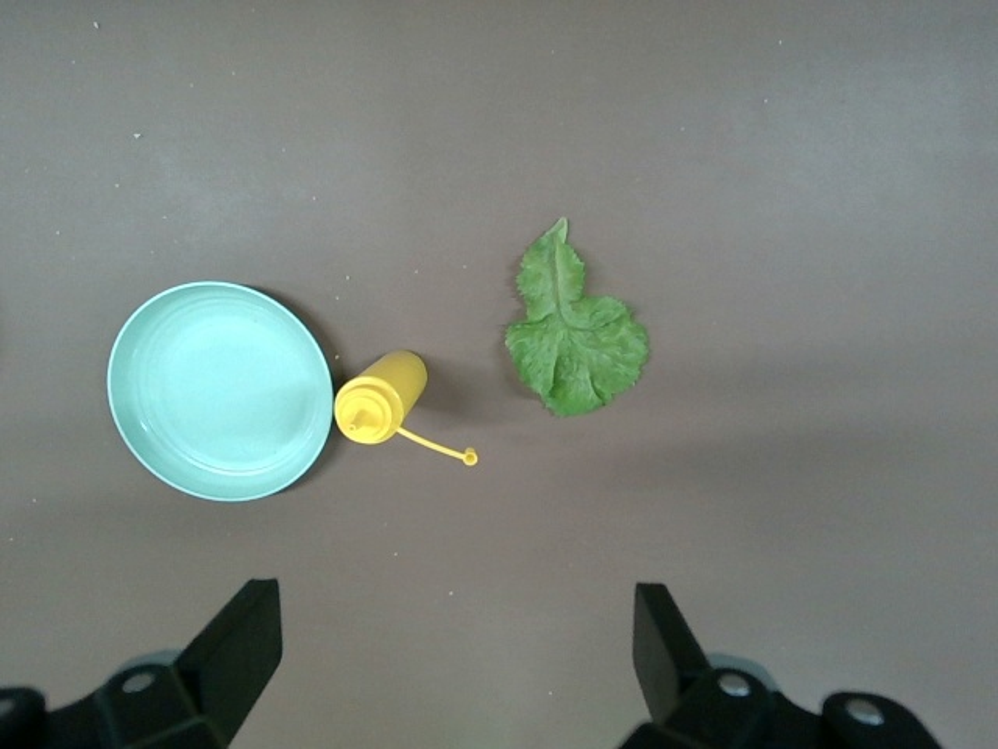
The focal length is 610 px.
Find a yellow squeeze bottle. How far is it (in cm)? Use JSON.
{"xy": [376, 401], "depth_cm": 40.0}
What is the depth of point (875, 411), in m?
0.559
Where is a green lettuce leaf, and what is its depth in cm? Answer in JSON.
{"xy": [580, 347], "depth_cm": 53.6}
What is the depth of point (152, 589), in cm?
59.3
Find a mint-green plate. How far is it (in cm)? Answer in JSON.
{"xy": [220, 386], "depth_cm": 54.6}
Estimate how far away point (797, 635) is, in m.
0.605
